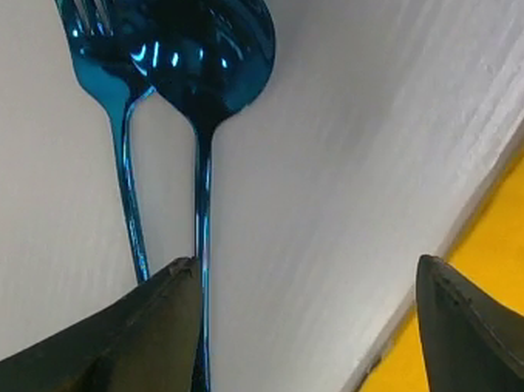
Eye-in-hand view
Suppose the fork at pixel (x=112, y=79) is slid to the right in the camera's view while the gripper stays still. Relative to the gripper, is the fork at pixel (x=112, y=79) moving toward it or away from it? Toward it.
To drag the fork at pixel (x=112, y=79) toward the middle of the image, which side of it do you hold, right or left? Right.
